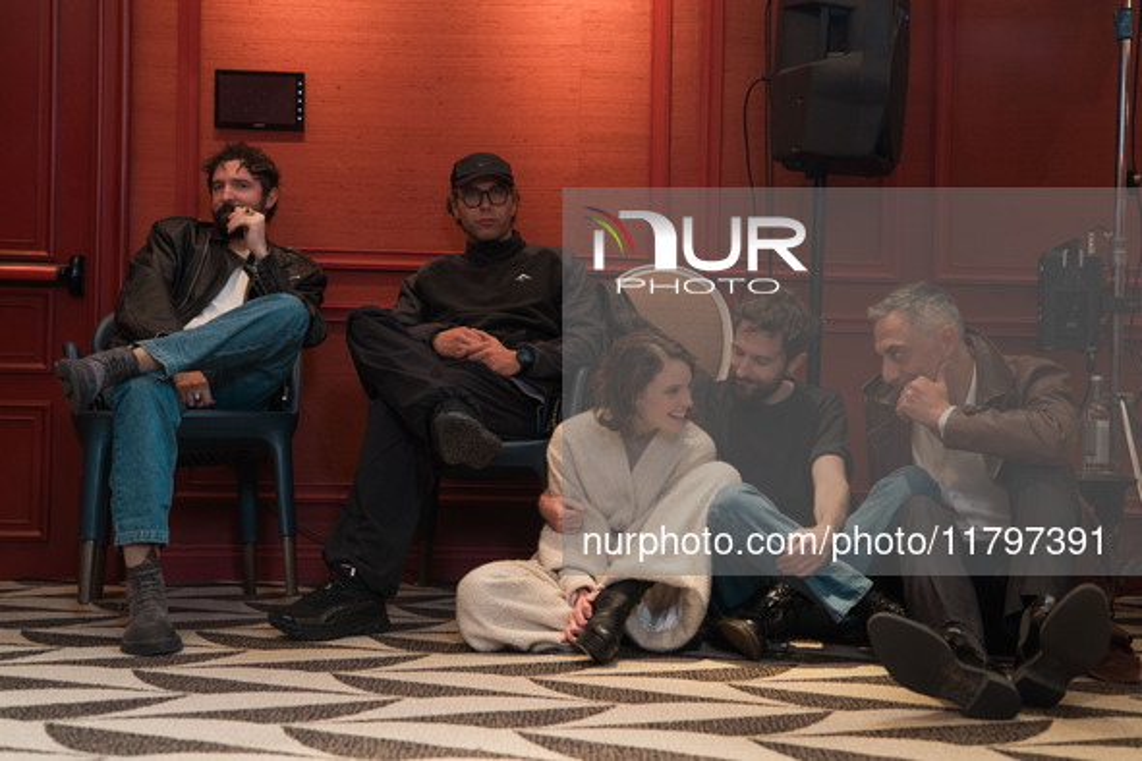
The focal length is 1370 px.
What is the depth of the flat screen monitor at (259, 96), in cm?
370.7
